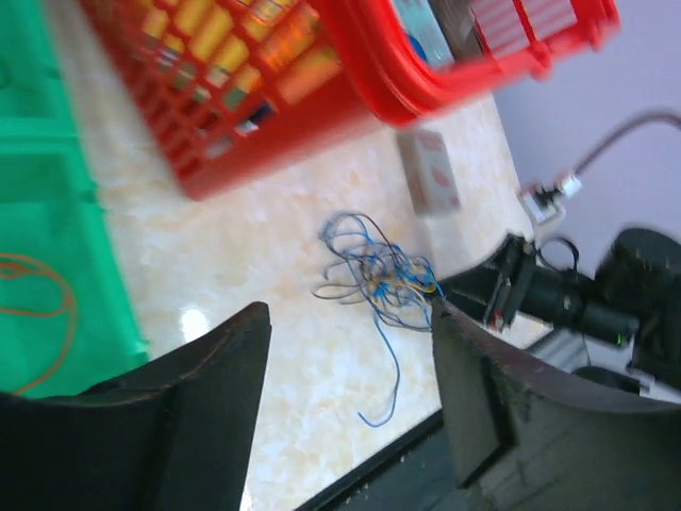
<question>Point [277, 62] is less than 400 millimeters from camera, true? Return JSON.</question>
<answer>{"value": true}</answer>
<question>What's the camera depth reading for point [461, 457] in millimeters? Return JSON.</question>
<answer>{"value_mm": 106}</answer>
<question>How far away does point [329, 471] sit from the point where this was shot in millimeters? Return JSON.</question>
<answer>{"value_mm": 361}</answer>
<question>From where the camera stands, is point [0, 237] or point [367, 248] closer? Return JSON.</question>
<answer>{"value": "point [0, 237]"}</answer>
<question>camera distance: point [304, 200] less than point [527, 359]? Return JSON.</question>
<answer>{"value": false}</answer>
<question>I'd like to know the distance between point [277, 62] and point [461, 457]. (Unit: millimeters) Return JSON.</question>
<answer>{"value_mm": 172}</answer>
